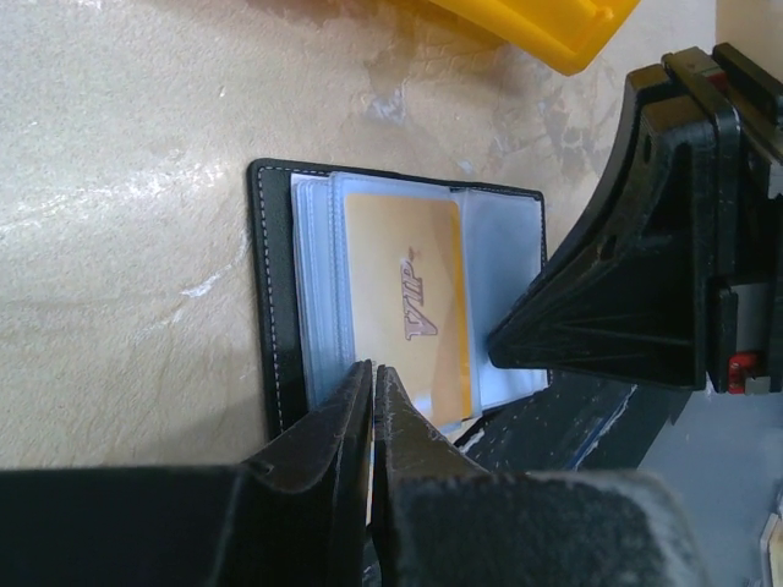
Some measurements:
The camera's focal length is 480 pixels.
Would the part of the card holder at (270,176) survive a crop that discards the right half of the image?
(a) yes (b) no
(a)
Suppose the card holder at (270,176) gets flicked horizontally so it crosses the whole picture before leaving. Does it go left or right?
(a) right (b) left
(a)
